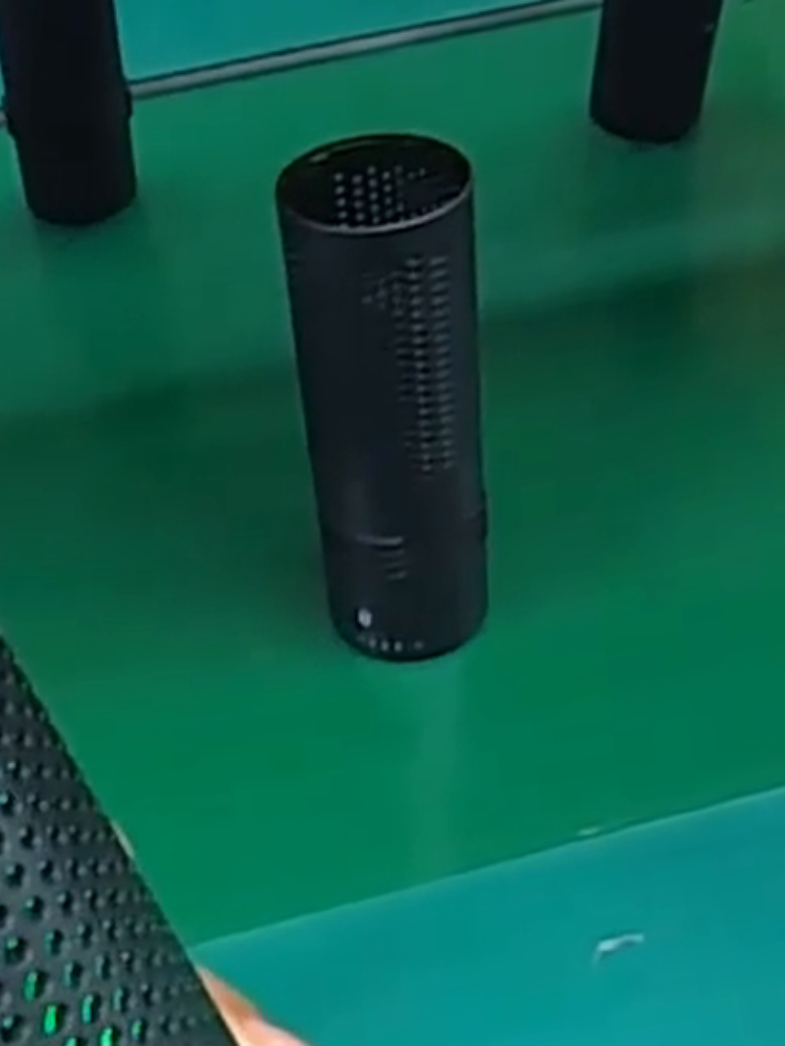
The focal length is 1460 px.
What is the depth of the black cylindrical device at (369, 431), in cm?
44.3
